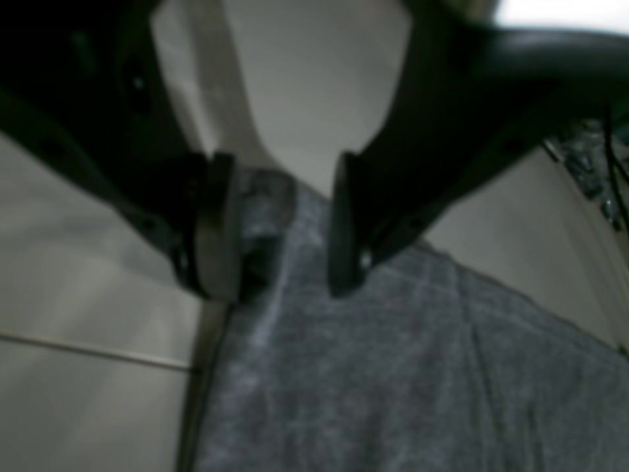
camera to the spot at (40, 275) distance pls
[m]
About 0.083m
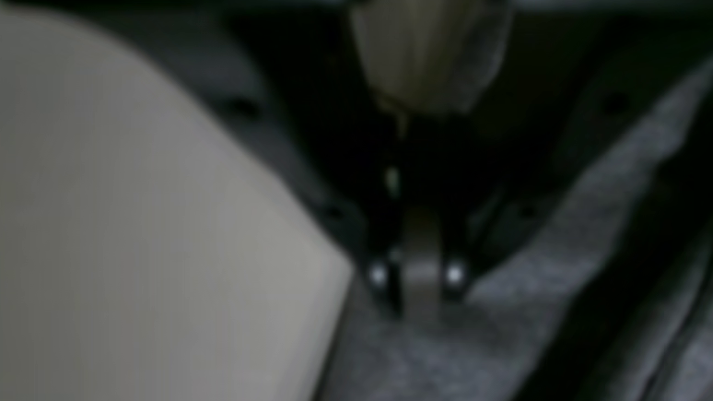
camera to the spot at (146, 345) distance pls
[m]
About 0.106m
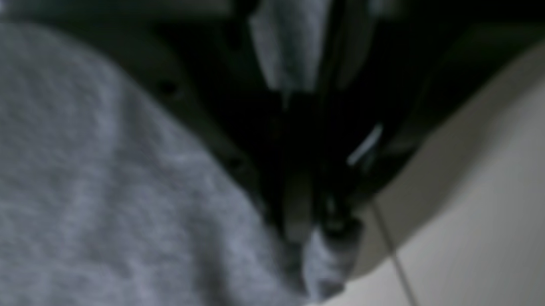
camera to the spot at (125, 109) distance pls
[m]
About 0.144m
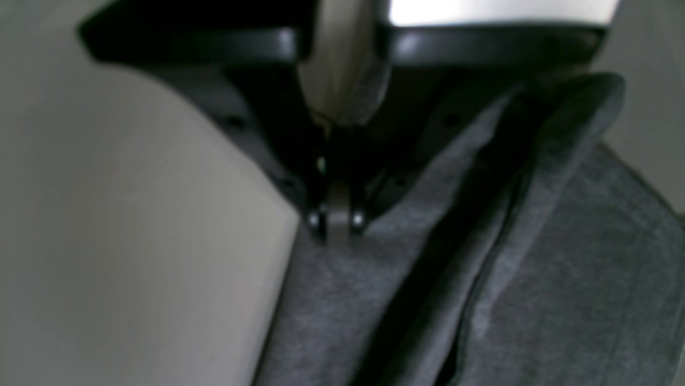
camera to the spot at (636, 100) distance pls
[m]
About 0.183m
